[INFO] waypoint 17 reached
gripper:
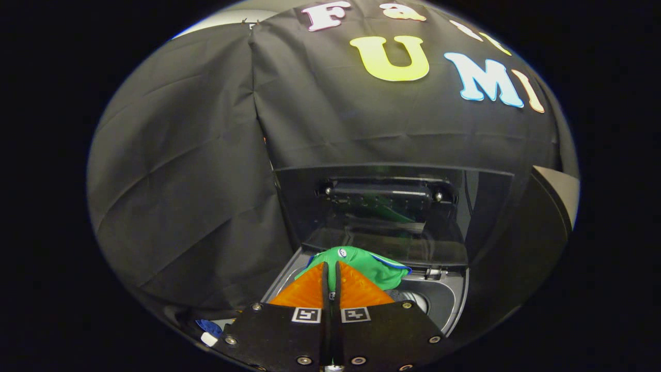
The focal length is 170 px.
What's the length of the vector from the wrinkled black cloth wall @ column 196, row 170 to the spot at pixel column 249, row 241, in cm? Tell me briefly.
40.7 centimetres or so.

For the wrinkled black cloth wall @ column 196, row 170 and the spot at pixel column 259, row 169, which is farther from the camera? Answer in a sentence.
The spot at pixel column 259, row 169 sits farther back.

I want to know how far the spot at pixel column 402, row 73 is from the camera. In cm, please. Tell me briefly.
Roughly 48.3 centimetres from the viewpoint.

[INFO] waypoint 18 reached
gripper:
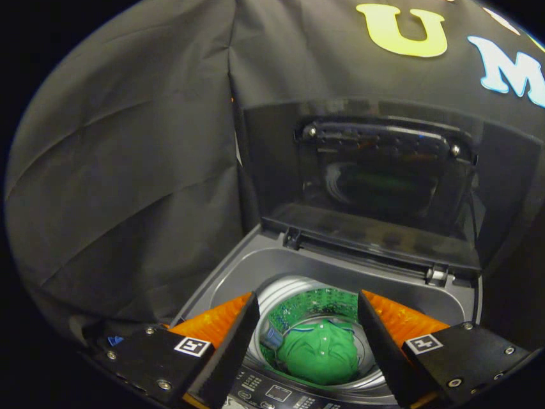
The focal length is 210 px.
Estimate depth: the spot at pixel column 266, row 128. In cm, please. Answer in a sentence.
I'd estimate 24.0 centimetres.

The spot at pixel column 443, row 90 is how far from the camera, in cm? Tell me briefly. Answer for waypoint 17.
45.5 centimetres.

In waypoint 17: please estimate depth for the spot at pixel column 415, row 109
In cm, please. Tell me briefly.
About 55.1 centimetres.

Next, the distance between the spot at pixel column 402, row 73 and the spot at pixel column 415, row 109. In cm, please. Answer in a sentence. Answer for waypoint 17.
It comes to 19.8 centimetres.

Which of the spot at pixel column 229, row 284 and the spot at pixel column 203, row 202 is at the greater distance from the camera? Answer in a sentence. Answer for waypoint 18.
That would be the spot at pixel column 203, row 202.

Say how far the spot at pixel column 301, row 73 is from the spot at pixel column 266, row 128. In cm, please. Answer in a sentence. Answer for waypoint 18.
I get 50.7 centimetres.

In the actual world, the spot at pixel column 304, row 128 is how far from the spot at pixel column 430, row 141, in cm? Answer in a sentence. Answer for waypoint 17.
I'd say 52.9 centimetres.

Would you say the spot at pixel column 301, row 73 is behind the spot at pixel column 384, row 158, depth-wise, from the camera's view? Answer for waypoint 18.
yes

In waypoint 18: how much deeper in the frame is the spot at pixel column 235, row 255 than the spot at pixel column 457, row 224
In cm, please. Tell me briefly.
14.3 centimetres behind.

